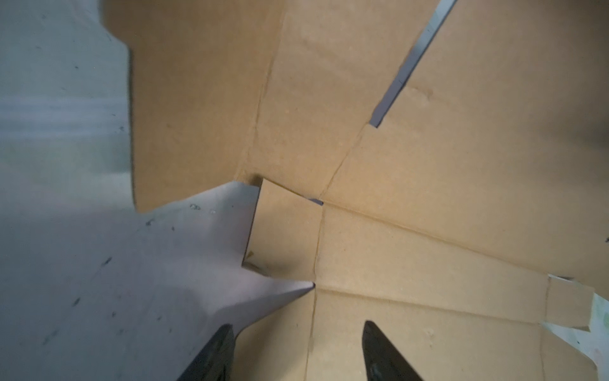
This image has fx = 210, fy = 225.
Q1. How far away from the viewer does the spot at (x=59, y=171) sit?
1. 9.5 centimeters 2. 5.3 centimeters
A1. 1. 9.5 centimeters

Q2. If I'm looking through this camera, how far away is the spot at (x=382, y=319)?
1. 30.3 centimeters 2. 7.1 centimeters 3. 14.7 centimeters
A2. 3. 14.7 centimeters

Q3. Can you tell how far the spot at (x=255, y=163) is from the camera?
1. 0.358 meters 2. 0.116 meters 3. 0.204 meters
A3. 2. 0.116 meters

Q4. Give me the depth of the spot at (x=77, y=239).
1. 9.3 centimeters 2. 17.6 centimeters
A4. 1. 9.3 centimeters

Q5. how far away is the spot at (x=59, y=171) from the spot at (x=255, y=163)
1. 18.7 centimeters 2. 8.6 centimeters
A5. 2. 8.6 centimeters

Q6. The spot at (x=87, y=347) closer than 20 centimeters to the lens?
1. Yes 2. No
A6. 1. Yes

